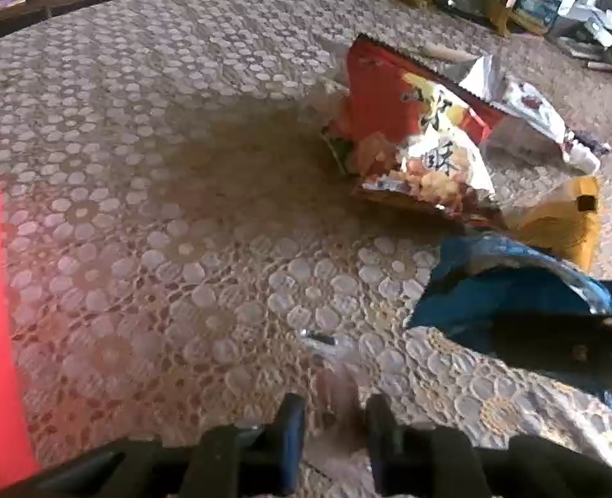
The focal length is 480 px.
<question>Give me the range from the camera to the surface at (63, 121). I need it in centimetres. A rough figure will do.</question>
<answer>29 cm.</answer>
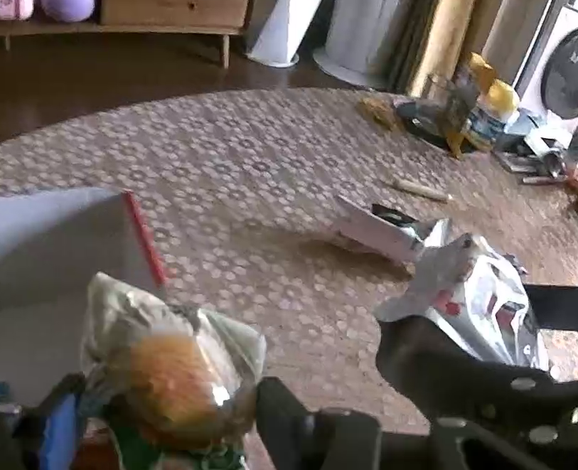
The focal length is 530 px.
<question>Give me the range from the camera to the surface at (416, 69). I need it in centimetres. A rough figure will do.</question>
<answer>189 cm.</answer>
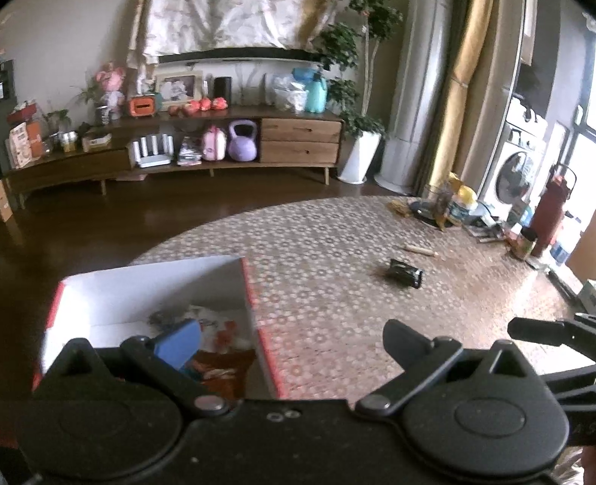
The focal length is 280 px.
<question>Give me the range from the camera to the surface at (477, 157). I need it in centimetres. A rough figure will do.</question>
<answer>153 cm.</answer>
